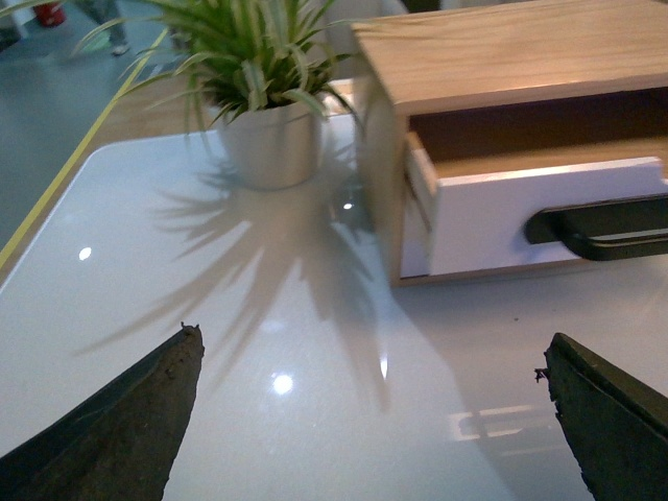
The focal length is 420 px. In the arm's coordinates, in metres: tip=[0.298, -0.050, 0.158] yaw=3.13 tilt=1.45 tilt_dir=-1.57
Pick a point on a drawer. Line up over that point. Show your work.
Drawer: at (492, 215)
Going straight down, the gripper lands: below the image
Error right in the image: about 0.087 m
Error up in the image: about 0.163 m
Image right, in the arm's axes = (cos(yaw), sin(yaw)) = (cos(3.13), sin(3.13)) = (-1.000, 0.012)
Image up, in the arm's axes = (-sin(yaw), cos(yaw)) = (-0.012, -1.000)
Move = error right * image right + error up * image up = 0.087 * (-1.000, 0.012) + 0.163 * (-0.012, -1.000) = (-0.089, -0.162) m
Goal = tip + move = (0.298, -0.050) + (-0.089, -0.162) = (0.209, -0.212) m
Length of the move = sqrt((-0.089)^2 + (-0.162)^2) = 0.185 m
Lined up before the move (within 0.02 m)? 0.185 >= 0.02, so no
